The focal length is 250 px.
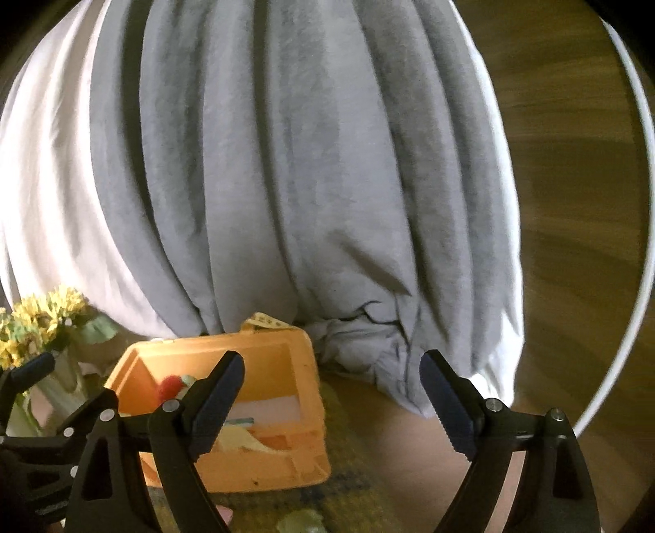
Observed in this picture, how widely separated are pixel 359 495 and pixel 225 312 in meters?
0.345

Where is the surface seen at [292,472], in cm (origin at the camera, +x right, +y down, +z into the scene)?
(-4.8, 23.9, 24.9)

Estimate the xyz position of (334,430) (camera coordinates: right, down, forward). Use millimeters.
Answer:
(5, 227, 339)

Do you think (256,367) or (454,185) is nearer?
(454,185)

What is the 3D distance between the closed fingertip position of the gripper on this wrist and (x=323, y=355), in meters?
0.367

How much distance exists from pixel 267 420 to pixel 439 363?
0.348 m

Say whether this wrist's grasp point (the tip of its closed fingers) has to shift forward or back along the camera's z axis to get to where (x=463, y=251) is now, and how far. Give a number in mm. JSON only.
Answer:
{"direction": "forward", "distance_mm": 124}

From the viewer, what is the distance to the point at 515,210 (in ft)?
0.918

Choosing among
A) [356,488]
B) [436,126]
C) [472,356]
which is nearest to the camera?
[436,126]

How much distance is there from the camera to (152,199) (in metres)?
0.305

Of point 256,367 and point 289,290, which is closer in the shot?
point 256,367

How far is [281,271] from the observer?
0.395 m

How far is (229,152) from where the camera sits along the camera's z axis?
0.933ft

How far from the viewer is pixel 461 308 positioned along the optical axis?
276mm

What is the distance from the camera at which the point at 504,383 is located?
12.52 inches

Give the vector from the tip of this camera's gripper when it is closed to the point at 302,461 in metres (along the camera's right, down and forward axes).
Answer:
(-0.034, 0.171, 0.109)

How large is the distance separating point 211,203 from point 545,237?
0.465m

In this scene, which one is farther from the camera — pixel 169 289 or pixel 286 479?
pixel 169 289

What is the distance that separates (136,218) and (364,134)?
35.1 centimetres

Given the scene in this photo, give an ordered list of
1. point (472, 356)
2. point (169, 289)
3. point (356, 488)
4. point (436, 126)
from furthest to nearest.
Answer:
point (169, 289), point (472, 356), point (356, 488), point (436, 126)

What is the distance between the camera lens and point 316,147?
29.6 centimetres

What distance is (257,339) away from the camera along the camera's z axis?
1.165ft

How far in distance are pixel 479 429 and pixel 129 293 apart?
1.918 feet

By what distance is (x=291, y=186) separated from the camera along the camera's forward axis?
0.375 metres

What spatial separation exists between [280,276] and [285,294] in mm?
35

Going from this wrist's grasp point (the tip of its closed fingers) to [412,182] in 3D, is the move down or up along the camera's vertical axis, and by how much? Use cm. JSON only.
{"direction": "up", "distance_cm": 15.8}

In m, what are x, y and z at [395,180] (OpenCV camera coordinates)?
(0.081, -0.126, 0.289)
